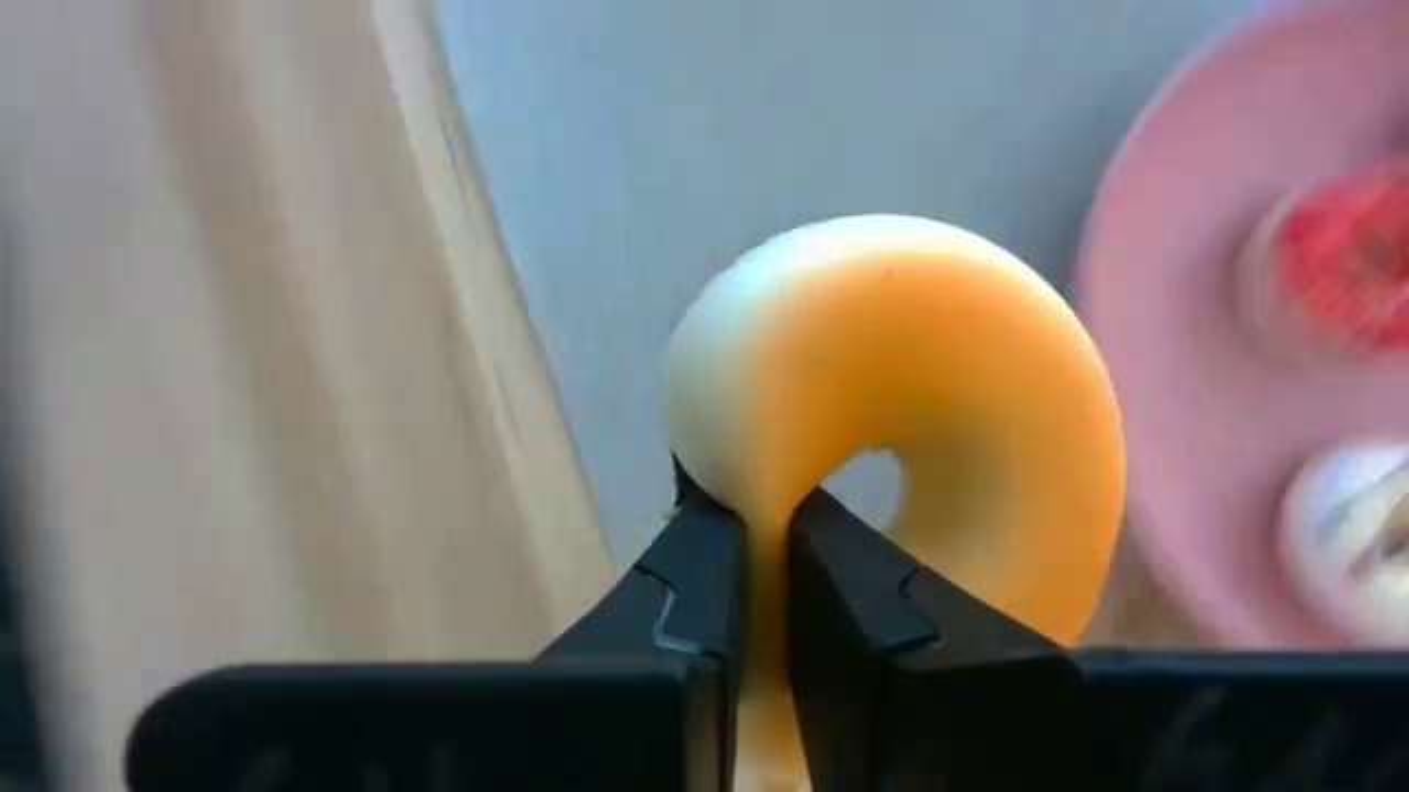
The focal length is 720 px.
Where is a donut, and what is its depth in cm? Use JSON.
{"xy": [1344, 537], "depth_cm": 16.1}
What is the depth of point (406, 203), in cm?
21.7
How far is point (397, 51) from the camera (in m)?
0.224
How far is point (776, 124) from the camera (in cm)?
21.1
